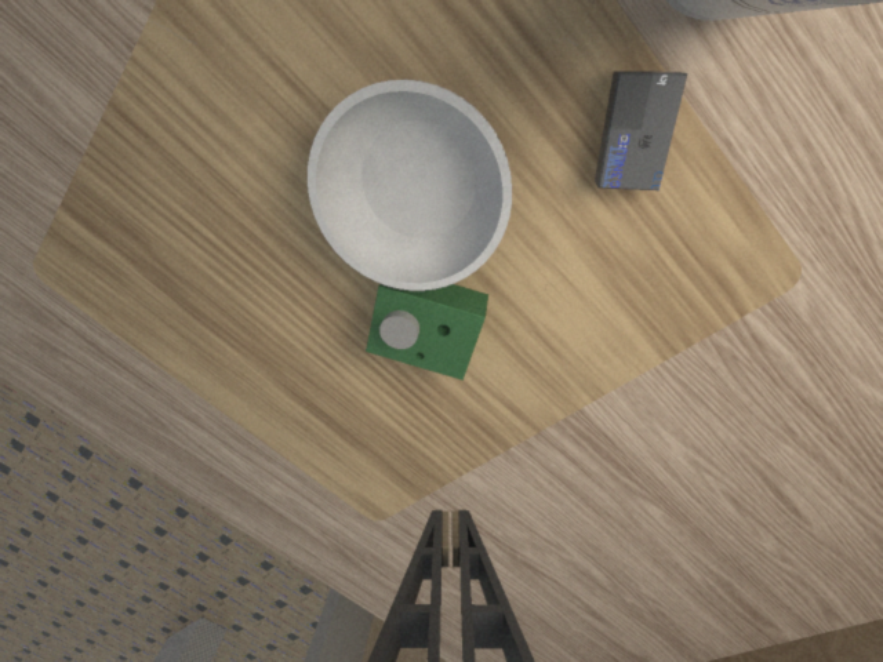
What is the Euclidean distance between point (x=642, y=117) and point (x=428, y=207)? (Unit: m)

0.112

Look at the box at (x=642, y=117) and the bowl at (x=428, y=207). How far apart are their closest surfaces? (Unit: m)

0.044

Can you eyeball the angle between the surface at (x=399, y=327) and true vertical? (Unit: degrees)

90

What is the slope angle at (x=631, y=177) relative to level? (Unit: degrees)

0

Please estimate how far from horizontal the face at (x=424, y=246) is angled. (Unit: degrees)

38

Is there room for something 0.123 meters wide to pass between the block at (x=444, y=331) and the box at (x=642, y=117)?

no

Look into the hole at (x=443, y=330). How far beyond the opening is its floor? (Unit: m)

0.008

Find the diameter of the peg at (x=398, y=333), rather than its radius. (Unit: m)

0.022

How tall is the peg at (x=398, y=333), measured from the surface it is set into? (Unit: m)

0.007

